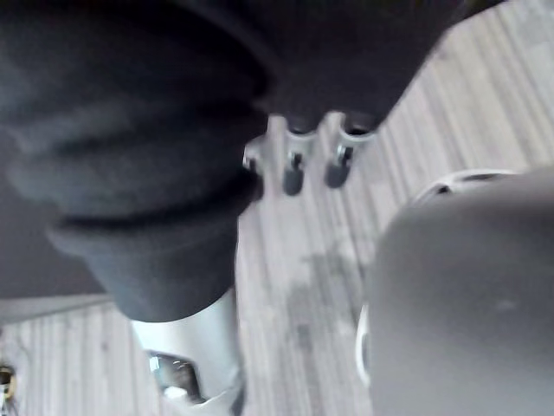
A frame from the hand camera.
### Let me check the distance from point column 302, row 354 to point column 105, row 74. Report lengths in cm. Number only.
66.7

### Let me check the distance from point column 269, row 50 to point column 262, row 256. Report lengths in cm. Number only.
66.5

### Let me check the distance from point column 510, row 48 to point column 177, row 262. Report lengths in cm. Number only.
75.7

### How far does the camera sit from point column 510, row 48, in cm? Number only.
51.3

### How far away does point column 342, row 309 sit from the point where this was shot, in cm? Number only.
58.5

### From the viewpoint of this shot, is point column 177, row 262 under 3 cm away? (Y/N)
N

